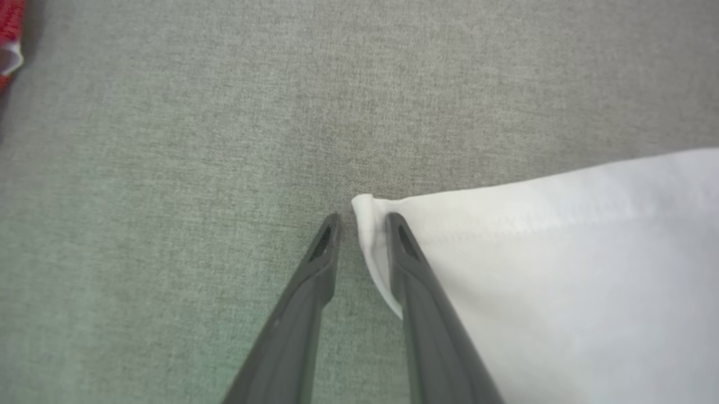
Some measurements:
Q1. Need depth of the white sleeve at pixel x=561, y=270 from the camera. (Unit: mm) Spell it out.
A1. One hundred eleven millimetres.

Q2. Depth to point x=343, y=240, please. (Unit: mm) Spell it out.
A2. One hundred two millimetres.

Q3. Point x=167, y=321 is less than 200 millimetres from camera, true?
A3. Yes.

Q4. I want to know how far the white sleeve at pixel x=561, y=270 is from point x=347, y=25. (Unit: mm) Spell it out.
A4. One hundred thirty-six millimetres.

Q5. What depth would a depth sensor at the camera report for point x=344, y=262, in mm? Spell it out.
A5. One hundred three millimetres.

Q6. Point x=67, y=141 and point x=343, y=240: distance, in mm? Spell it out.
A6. One hundred twenty-one millimetres.

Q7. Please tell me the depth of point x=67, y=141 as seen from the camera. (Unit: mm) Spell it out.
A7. One hundred six millimetres.

